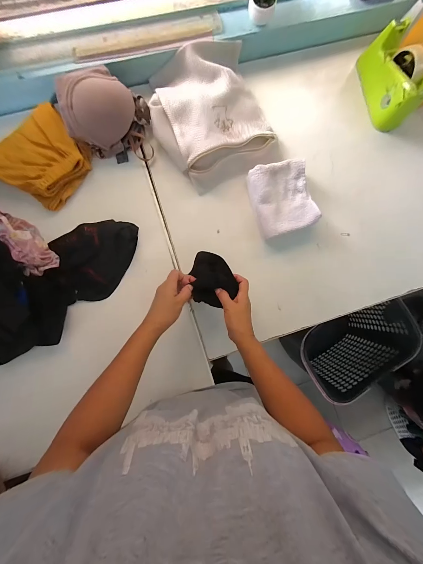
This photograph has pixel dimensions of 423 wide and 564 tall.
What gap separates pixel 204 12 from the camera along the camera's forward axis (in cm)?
53.0

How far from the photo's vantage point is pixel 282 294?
58.2 centimetres

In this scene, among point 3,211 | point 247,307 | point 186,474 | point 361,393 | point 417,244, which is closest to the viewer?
point 186,474

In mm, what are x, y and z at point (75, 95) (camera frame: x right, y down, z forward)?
(-266, -367, 463)

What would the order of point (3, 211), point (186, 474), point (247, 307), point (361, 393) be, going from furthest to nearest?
1. point (361, 393)
2. point (3, 211)
3. point (247, 307)
4. point (186, 474)

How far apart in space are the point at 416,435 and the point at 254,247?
1217 millimetres

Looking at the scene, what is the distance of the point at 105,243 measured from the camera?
53.2 centimetres

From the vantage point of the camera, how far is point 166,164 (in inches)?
22.58

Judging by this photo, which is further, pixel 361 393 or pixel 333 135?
pixel 361 393

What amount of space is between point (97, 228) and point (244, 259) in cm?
34.7

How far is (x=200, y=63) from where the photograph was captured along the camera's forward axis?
0.53 m

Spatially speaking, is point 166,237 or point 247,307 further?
point 166,237

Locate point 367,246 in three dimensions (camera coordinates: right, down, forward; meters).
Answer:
(0.396, -0.090, 0.600)

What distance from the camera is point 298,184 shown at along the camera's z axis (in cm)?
55.4

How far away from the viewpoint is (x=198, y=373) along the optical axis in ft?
1.79

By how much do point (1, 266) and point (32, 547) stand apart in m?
0.47

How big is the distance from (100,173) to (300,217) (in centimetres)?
48.0

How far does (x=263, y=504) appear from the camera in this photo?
8.04 inches

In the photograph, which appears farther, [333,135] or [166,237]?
[333,135]

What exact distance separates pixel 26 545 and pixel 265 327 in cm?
49.3

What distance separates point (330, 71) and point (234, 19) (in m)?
0.29

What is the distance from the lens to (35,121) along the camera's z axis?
0.52m

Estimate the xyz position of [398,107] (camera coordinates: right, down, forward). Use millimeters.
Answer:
(440, -411, 554)
